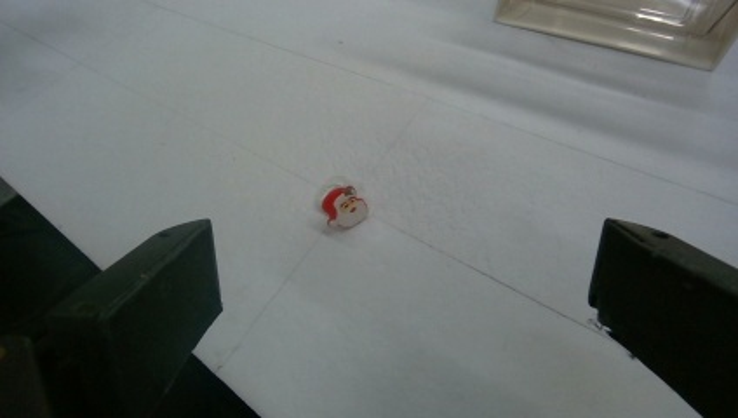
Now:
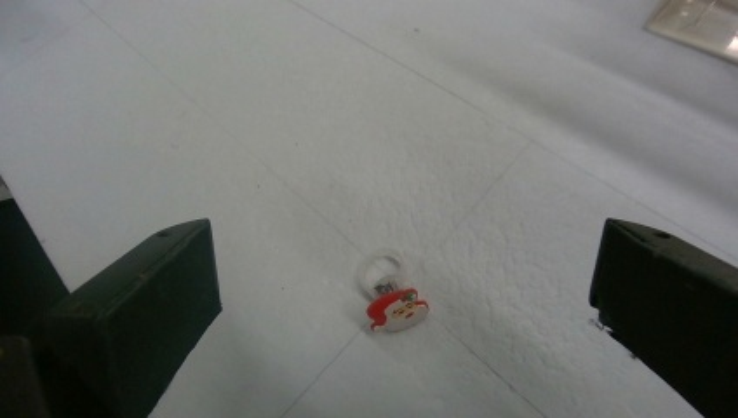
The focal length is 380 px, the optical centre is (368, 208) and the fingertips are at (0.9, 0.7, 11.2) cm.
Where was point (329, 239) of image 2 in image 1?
[292, 182]
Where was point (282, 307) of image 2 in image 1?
[262, 231]
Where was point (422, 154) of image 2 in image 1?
[353, 118]
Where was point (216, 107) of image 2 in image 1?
[194, 112]
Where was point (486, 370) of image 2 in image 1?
[412, 239]
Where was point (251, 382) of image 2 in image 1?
[244, 284]
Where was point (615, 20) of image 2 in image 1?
[475, 18]
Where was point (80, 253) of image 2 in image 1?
[94, 228]
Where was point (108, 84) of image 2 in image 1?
[101, 110]
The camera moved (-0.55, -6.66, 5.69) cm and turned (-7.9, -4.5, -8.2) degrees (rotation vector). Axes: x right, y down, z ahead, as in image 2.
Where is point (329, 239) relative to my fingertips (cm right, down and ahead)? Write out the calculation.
Match in image 1: (292, 182)
Lens distortion: small
Corrected for the turn = (292, 182) rotated by (7.9, 4.5, 8.2) degrees = (330, 121)
Disparity in y = 121 - 239 = -118 px
Pixels from centre = 121 - 208 = -87 px
Depth = (focal length * move down - pixels from centre * move ahead) / disparity = (380 * (-6.66) - (-87) * 5.69) / (-118) = (-2530.8 - (-495.03)) / (-118) = -2035.77 / (-118) = 17.3 cm
Right of the camera = (x - centre x) * depth / focal length = (329 - 368) * 17.3 / 380 = -1.8 cm
Down from the camera = (y - centre y) * depth / focal length = (239 - 208) * 17.3 / 380 = 1.4 cm
Offset = (right, down, depth) - fingertips = (-1.8, 1.4, 17.3) - (0.9, 0.7, 11.2) = (-2.7, 0.7, 6.1) cm
Between the fingers? no
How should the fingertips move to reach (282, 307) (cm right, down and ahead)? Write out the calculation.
Match in image 1: (262, 231)
Lens distortion: small
Corrected for the turn = (262, 231) rotated by (7.9, 4.5, 8.2) degrees = (295, 166)
Disparity in y = 166 - 307 = -141 px
Pixels from centre = 166 - 208 = -42 px
Depth = (focal length * move down - pixels from centre * move ahead) / disparity = (380 * (-6.66) - (-42) * 5.69) / (-141) = (-2530.8 - (-238.98)) / (-141) = -2291.82 / (-141) = 16.3 cm
Right of the camera = (x - centre x) * depth / focal length = (282 - 368) * 16.3 / 380 = -3.7 cm
Down from the camera = (y - centre y) * depth / focal length = (307 - 208) * 16.3 / 380 = 4.2 cm
Offset = (right, down, depth) - fingertips = (-3.7, 4.2, 16.3) - (0.9, 0.7, 11.2) = (-4.6, 3.5, 5.1) cm
Between the fingers? no
